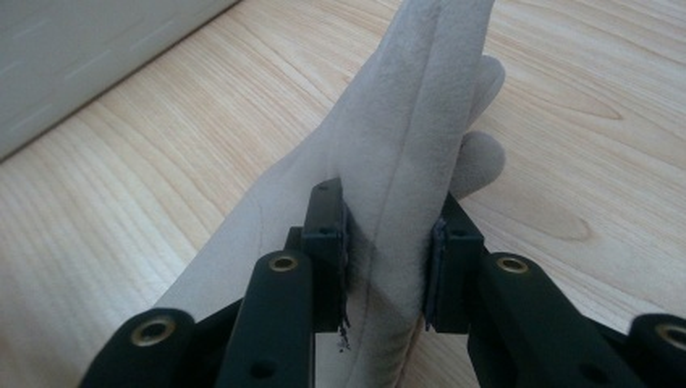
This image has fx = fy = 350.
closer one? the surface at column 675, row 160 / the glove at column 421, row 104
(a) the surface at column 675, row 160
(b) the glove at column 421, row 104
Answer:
b
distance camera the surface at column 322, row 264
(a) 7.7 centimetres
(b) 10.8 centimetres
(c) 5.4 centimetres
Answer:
a
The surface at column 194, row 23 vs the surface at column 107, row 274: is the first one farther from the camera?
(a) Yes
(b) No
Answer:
a
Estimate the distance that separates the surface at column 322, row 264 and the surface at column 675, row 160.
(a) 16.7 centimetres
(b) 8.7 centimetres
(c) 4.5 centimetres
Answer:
a
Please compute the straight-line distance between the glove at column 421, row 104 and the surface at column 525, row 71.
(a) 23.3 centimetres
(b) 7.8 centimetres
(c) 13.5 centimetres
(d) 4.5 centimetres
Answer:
c
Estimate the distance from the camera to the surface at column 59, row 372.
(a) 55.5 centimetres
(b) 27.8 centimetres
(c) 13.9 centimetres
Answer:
c
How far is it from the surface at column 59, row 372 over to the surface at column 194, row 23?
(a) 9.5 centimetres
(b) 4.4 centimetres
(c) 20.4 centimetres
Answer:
c
